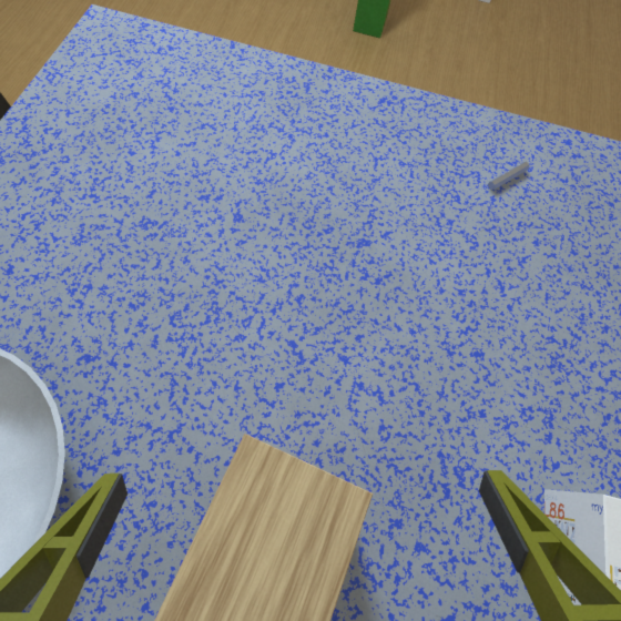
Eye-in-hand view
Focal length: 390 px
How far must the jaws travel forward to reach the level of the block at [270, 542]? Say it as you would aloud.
fifteen millimetres
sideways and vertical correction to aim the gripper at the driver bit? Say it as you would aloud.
right: one hundred seventy millimetres and up: fifty-five millimetres
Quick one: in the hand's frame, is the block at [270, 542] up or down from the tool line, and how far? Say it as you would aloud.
down: fifty-one millimetres
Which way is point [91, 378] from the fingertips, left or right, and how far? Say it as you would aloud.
left: one hundred thirty-four millimetres
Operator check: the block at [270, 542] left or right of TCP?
left
